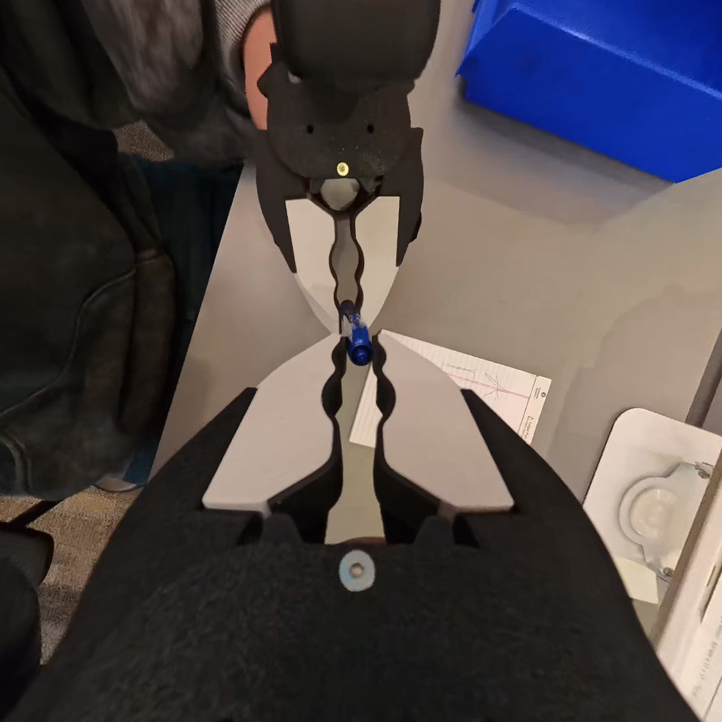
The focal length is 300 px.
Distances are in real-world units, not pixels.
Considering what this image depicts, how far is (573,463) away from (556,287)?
209 millimetres

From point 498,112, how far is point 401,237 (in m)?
0.260

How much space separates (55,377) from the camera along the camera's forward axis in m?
0.346

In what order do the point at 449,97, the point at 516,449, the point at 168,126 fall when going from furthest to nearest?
the point at 449,97, the point at 168,126, the point at 516,449

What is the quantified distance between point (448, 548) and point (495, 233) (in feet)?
1.157

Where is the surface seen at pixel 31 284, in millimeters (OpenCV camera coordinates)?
(-292, -68, 268)

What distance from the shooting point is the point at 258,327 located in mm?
314

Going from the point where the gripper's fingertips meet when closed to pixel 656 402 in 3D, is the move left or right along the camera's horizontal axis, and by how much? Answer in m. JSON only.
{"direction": "right", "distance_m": 0.357}

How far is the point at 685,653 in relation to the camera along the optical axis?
0.233 m

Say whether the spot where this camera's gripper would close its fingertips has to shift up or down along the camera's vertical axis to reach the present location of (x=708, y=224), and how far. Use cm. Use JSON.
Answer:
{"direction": "up", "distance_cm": 14.9}

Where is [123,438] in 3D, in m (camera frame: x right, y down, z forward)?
(-0.298, 0.097, 0.381)

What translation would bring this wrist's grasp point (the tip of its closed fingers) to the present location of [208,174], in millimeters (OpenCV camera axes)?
(-212, -249, 277)

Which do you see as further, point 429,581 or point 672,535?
point 672,535

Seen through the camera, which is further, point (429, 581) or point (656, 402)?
point (656, 402)

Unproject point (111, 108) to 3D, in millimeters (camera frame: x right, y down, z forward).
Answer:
(-241, -244, 292)

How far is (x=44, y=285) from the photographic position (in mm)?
278

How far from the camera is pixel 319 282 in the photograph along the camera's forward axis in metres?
0.193

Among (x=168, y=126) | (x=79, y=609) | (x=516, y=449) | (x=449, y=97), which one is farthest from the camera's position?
(x=449, y=97)

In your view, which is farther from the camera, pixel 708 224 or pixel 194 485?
pixel 708 224

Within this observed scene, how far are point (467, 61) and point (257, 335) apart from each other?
0.317 m

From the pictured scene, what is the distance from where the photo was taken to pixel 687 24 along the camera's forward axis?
1.079ft

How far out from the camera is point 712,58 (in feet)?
1.097

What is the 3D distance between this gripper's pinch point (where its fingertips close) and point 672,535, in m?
0.501

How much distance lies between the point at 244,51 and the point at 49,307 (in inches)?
11.18

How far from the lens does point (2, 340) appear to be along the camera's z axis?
262 millimetres

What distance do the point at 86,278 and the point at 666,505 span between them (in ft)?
2.319

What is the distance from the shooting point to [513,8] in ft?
0.705
